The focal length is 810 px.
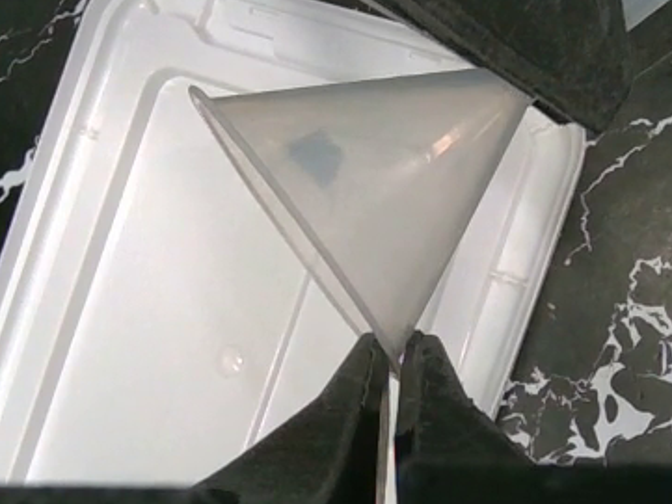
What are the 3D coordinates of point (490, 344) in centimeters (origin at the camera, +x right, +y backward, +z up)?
(5.8, -29.4, -3.4)

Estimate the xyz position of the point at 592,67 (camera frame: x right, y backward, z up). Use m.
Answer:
(0.046, -0.140, 0.033)

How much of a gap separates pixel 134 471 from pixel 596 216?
0.21m

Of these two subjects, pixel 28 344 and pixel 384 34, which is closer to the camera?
pixel 384 34

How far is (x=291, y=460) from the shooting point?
87 mm

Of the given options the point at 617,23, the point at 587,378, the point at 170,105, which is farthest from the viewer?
the point at 170,105

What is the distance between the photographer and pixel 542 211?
0.29 metres

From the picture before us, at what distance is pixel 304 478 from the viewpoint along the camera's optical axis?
0.08 meters

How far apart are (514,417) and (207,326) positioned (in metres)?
0.13

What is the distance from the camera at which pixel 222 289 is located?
337mm

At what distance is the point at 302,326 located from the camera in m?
0.32

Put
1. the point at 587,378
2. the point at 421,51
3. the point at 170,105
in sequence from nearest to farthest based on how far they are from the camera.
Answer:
the point at 587,378 → the point at 421,51 → the point at 170,105

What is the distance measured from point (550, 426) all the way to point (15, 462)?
22.6 centimetres

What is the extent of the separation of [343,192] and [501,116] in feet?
0.11

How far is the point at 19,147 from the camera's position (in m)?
0.38

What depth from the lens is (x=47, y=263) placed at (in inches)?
14.17

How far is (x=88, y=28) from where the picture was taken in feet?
1.17

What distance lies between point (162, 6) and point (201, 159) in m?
0.07

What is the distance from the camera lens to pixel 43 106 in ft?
1.25

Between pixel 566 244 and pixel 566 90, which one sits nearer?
pixel 566 90

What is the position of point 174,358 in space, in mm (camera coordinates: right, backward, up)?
(-65, -342, -44)

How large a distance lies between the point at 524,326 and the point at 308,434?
0.675ft

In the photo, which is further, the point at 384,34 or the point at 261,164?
the point at 384,34
